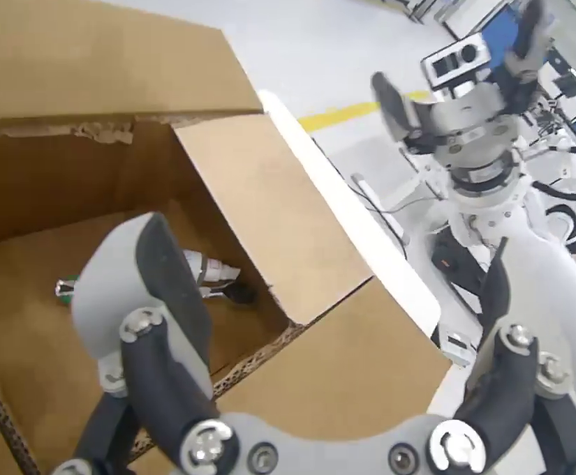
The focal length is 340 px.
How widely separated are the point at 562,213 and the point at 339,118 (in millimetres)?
1400

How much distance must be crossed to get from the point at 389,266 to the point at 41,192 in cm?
54.1

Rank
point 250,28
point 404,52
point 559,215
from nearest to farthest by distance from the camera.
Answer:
point 559,215 → point 250,28 → point 404,52

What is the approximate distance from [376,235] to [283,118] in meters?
0.313

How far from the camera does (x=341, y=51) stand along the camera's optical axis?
276.0 cm

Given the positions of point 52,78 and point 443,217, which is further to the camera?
point 443,217

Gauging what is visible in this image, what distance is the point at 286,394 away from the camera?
245mm

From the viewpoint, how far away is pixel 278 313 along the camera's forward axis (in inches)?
17.98

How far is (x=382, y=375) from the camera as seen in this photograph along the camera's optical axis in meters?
0.287

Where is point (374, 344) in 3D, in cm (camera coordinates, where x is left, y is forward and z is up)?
(-8.0, 30.4, -10.0)

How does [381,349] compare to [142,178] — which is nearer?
[381,349]

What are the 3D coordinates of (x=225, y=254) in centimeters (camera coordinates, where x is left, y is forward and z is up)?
(8.2, 46.1, -2.3)

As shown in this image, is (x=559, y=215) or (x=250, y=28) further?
(x=250, y=28)

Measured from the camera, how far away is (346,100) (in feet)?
7.753

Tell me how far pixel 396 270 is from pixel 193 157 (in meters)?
0.470

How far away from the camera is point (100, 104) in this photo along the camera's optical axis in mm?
284

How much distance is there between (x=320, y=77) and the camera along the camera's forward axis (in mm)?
2350

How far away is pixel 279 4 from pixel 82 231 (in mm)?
2842

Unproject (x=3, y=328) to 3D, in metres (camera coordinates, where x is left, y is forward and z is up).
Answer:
(0.253, 0.319, -0.081)

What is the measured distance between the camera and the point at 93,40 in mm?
299

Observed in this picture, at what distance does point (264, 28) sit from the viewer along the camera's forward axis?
2.247m

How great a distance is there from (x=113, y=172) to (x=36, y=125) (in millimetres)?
95

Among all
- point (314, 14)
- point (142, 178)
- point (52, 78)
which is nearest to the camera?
point (52, 78)
